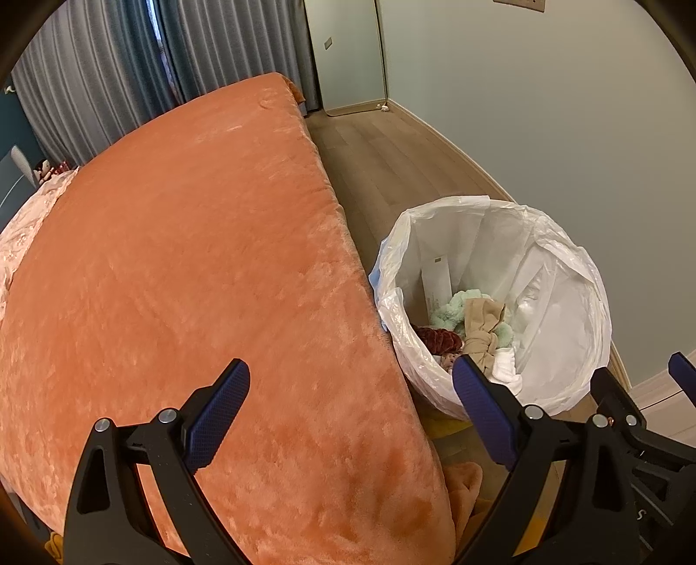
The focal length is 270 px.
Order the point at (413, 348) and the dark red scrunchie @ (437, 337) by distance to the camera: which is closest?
Pretty sure it's the point at (413, 348).
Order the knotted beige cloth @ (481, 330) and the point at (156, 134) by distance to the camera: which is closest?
Pretty sure it's the knotted beige cloth @ (481, 330).
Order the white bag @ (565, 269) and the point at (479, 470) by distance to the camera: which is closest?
Pretty sure it's the white bag @ (565, 269).
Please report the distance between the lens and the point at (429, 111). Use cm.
About 127.2 cm.
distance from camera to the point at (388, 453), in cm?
Estimated at 17.6 cm.
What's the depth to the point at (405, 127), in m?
1.471 m from the camera.
